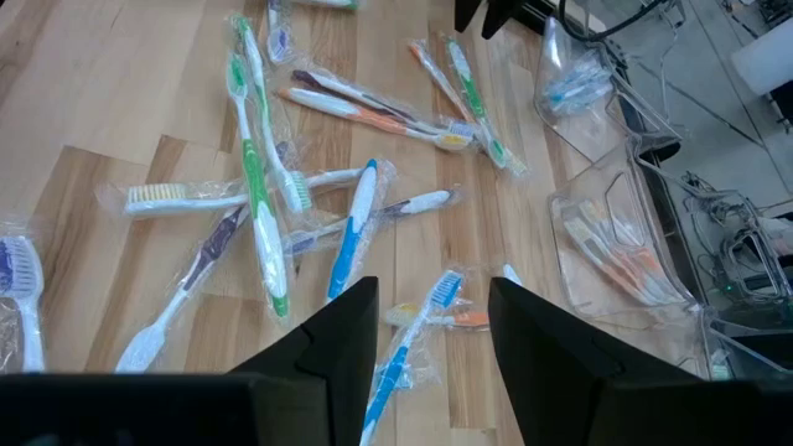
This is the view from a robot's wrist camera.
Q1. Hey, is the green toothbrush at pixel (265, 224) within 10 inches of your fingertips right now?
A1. Yes

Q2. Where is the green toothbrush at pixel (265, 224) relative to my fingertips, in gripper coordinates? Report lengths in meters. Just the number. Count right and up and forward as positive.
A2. (-0.090, -0.030, 0.133)

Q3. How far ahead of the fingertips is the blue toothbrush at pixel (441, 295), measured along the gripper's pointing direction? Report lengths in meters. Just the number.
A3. 0.150

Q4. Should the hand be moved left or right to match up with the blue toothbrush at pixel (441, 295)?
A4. right

